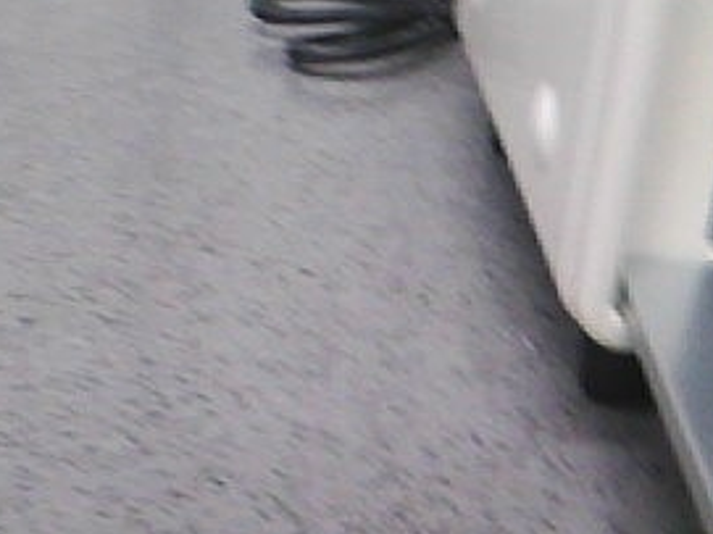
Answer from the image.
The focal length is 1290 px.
farther of pixel (680, 314) and pixel (417, 17) ... pixel (417, 17)
dist pixel (480, 135) to pixel (680, 314) ... 8.0 inches
more distant of pixel (156, 169) / pixel (409, 435) ... pixel (156, 169)
direct distance pixel (632, 393)–pixel (417, 17) ... 10.8 inches
pixel (632, 393) z distance from camera ... 11.0 inches
pixel (566, 456) vs pixel (480, 135) nearer ... pixel (566, 456)
pixel (156, 169) / pixel (566, 456) distance ... 6.9 inches
